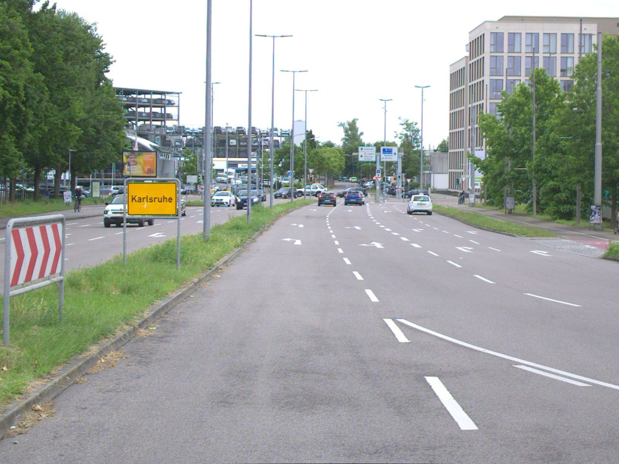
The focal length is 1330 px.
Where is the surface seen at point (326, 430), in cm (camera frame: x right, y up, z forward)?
(12, -137, 916)

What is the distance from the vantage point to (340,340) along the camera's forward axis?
15.3 metres

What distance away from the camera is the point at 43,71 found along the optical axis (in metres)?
70.4

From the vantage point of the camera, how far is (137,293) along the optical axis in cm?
1871

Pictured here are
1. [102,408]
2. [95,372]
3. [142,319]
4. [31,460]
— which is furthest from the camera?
[142,319]

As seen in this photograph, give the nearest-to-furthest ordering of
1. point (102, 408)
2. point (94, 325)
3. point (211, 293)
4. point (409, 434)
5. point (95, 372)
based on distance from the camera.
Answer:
point (409, 434)
point (102, 408)
point (95, 372)
point (94, 325)
point (211, 293)

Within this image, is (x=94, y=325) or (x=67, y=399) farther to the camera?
(x=94, y=325)

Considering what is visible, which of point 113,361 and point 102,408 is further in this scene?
point 113,361

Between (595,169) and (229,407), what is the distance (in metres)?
59.9

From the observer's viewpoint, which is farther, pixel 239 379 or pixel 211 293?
pixel 211 293

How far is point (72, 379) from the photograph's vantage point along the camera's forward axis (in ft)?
34.8

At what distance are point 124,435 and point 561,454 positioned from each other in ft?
9.45

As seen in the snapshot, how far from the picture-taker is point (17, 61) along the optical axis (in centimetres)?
6299

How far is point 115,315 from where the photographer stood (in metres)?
14.7

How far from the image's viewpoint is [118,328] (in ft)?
44.7

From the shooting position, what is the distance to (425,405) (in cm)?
1045

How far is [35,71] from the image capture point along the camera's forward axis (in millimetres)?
72468

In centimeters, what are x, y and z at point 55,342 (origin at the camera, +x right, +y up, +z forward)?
(-230, -99, 1205)

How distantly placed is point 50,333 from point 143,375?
153cm

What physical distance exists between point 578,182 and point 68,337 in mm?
60089

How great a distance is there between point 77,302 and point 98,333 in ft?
9.62

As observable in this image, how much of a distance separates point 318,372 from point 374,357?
158 centimetres

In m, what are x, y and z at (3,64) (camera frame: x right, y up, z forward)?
(-14.01, 7.60, 60.87)
